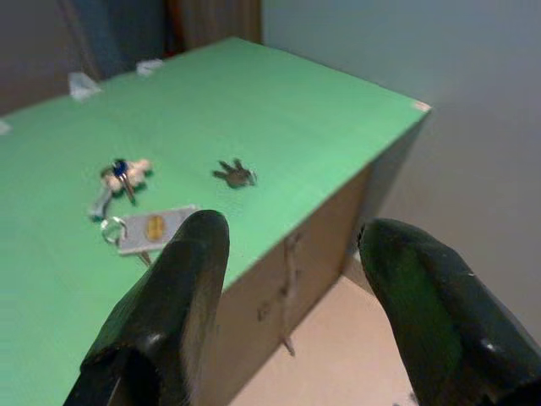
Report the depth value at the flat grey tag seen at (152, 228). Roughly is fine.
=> 353 mm
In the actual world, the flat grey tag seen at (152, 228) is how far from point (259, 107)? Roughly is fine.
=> 271 mm
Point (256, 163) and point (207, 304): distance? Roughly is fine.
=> 366 mm
